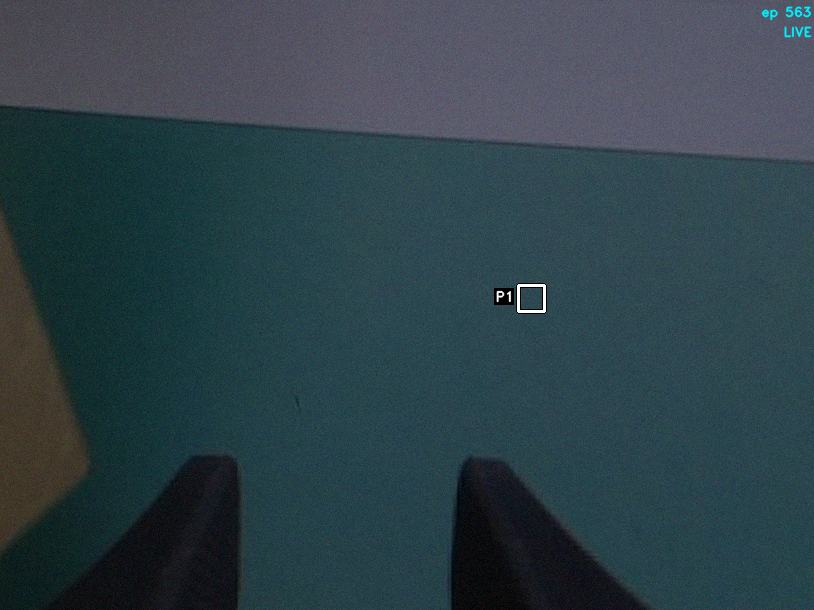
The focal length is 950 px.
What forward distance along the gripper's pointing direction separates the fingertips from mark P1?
approx. 36.7 cm
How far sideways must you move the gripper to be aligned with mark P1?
right by 10.2 cm
